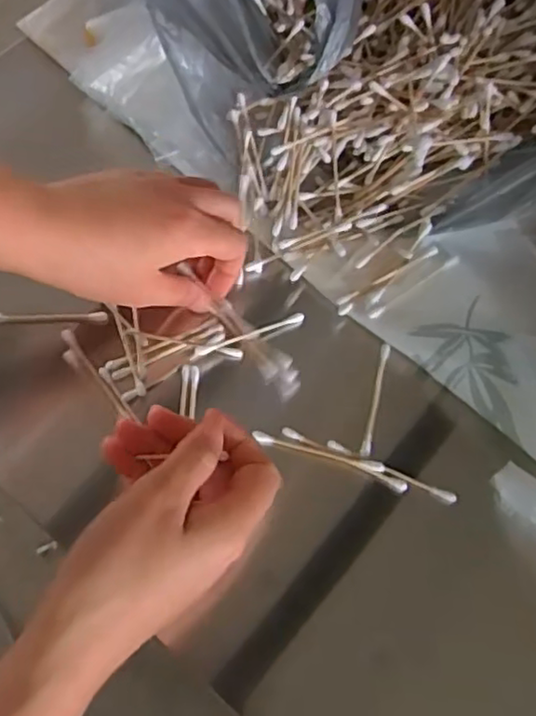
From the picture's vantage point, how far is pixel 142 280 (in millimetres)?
334

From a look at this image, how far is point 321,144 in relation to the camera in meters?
0.409

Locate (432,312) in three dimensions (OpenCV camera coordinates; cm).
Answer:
(9.6, -2.9, 39.8)

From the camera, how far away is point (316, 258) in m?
0.411

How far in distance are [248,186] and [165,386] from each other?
0.462 ft

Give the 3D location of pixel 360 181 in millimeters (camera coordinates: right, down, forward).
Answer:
(60, -118, 429)

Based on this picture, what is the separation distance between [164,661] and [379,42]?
26.59 inches

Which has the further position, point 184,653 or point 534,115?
point 184,653

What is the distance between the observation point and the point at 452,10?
42.7 centimetres

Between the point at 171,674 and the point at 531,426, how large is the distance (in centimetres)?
56.4

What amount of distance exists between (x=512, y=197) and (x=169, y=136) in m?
0.220

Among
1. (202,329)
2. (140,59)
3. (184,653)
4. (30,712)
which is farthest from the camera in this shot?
(184,653)

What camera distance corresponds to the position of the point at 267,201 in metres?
0.421

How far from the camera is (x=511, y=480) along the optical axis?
363 millimetres

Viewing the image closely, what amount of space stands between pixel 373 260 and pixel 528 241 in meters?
0.103

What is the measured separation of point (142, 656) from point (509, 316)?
1.944 feet

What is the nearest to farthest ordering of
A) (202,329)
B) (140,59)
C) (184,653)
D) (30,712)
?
(30,712)
(202,329)
(140,59)
(184,653)

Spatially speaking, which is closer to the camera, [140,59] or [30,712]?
[30,712]

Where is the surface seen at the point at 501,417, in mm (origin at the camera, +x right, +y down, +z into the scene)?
(123, 30, 366)

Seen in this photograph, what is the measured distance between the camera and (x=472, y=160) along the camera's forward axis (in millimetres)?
403

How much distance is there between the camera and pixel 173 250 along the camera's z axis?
1.097ft

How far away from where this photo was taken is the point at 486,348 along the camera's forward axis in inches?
15.10

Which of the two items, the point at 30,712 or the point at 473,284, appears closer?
the point at 30,712
